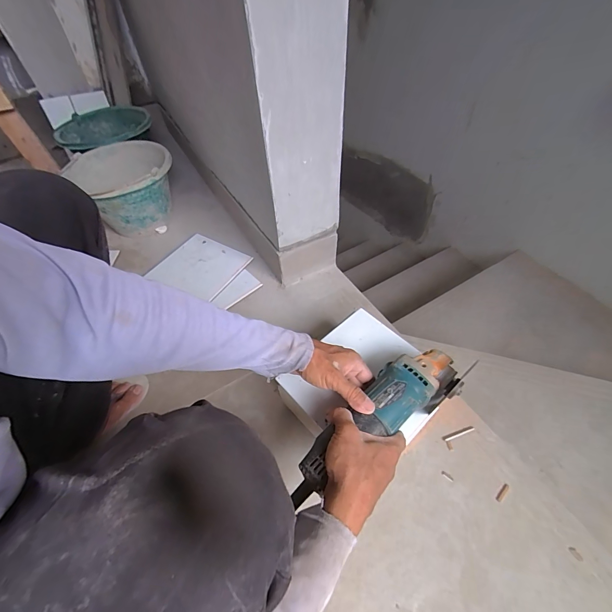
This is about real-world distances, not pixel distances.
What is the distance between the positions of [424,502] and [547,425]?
39.2cm

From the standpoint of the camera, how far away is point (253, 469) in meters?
0.185

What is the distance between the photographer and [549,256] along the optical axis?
145.2 cm

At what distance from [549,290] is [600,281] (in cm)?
62.7

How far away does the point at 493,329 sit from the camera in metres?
1.018

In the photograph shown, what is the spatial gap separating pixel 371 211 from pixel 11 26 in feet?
5.263

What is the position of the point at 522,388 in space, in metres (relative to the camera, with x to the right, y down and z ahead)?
(0.494, 0.188, 0.730)

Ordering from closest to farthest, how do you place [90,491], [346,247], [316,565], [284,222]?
[90,491]
[316,565]
[284,222]
[346,247]

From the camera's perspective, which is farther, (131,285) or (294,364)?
(294,364)

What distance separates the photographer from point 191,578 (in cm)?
14.2

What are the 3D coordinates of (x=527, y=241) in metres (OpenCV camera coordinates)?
(1.002, -0.293, 1.446)

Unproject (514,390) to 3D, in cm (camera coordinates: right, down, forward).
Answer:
(47.4, 19.1, 72.9)

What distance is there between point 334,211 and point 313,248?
9.6 cm

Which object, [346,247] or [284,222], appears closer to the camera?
[284,222]

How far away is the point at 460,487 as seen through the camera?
48.2 cm

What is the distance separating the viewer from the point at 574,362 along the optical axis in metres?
0.911

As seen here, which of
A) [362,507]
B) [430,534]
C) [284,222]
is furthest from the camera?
[284,222]

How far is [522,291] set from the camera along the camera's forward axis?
1.079m

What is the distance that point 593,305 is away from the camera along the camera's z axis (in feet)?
3.245

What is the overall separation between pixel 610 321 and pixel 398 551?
3.151 ft

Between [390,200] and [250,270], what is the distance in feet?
4.133

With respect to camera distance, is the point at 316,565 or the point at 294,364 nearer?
the point at 316,565

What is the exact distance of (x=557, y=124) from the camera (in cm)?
107.9
